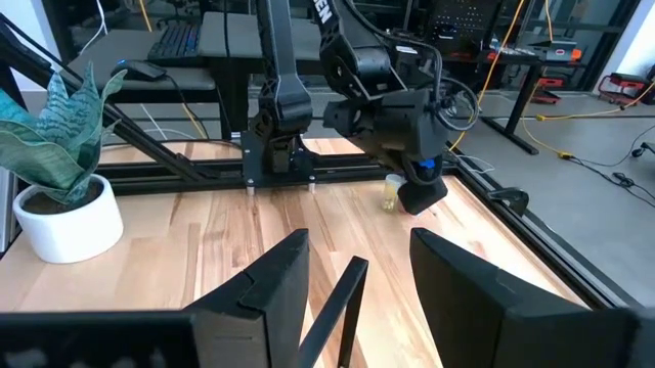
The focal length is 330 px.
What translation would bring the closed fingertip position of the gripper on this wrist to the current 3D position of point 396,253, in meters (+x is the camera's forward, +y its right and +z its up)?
(0.371, 0.080, -0.082)

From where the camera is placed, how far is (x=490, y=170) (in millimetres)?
2415

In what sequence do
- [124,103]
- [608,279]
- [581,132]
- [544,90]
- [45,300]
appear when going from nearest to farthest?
1. [45,300]
2. [124,103]
3. [608,279]
4. [581,132]
5. [544,90]

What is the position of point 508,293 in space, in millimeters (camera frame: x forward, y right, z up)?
(62, 33, -21)

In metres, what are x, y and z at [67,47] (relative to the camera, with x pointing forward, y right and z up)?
(2.926, -2.379, 1.214)

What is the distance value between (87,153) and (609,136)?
13.881 feet

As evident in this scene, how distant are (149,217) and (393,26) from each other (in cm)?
341.2

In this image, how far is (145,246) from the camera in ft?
1.445

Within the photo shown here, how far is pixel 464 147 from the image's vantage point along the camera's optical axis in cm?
277.8

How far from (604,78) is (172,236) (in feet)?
16.709

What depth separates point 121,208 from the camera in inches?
19.74

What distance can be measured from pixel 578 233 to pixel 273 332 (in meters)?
2.389

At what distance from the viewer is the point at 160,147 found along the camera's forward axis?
51.4 centimetres

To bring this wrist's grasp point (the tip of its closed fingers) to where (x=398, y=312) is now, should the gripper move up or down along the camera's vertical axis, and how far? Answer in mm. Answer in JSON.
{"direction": "down", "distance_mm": 135}

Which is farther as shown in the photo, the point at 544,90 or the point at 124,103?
the point at 544,90

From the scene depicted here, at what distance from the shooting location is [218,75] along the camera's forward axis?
840 mm

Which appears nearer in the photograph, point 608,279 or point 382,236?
point 382,236

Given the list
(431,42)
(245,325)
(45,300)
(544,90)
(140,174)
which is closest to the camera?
(245,325)

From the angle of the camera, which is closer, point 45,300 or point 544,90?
point 45,300

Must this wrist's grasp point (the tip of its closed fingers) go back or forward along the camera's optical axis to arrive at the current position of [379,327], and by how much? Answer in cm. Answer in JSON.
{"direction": "forward", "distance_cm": 26.7}

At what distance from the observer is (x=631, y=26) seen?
3.639m

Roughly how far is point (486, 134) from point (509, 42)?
957mm

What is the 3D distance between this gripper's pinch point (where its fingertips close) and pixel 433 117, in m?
0.292

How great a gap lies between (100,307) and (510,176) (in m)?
2.608

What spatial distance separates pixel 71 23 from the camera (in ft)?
9.782

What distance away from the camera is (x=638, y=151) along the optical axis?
2.946 metres

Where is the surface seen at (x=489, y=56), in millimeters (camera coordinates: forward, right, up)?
(2160, 1021, 832)
